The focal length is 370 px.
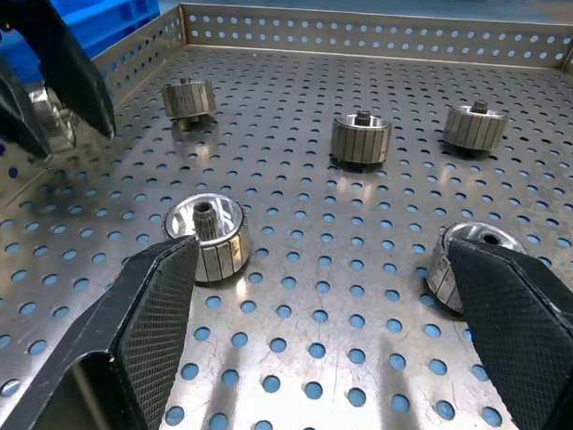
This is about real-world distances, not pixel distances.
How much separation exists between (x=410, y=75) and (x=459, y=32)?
8.9 cm

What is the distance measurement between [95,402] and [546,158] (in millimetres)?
297

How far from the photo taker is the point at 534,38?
1.261 ft

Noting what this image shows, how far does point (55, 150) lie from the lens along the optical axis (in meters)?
0.200

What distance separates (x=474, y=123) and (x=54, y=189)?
267 mm

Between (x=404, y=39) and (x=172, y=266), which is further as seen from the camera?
(x=404, y=39)

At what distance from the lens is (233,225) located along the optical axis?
0.163m

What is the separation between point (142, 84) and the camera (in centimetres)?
33.9

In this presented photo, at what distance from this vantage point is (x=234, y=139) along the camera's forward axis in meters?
0.264

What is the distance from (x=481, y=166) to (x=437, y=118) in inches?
2.69

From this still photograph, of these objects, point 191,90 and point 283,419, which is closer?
point 283,419

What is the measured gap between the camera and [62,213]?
200 millimetres

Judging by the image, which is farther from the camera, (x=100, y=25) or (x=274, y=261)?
(x=100, y=25)

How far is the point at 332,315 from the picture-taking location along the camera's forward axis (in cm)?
15.5

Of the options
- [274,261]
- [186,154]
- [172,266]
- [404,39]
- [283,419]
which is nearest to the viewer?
[172,266]

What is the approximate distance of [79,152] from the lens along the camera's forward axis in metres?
0.246

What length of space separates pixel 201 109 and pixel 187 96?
14 mm

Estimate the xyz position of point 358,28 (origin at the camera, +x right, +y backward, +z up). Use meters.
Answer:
(0.078, -0.395, 0.204)

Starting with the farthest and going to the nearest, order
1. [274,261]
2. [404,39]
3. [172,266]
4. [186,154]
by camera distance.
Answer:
[404,39], [186,154], [274,261], [172,266]

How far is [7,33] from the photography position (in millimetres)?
209

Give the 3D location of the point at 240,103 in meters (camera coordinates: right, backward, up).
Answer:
(-0.039, -0.308, 0.095)

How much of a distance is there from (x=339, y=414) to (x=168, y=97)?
0.758 ft

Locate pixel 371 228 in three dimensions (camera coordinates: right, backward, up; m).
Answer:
(0.046, -0.197, -0.008)
